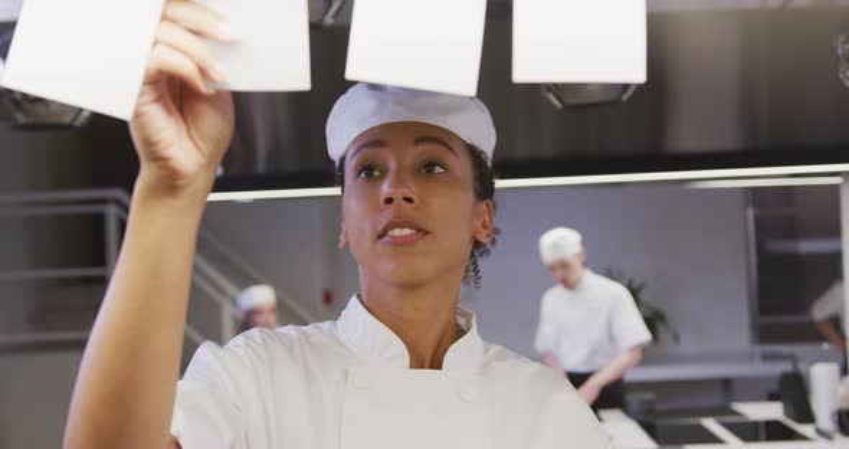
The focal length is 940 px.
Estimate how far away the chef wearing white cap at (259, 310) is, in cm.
452.3
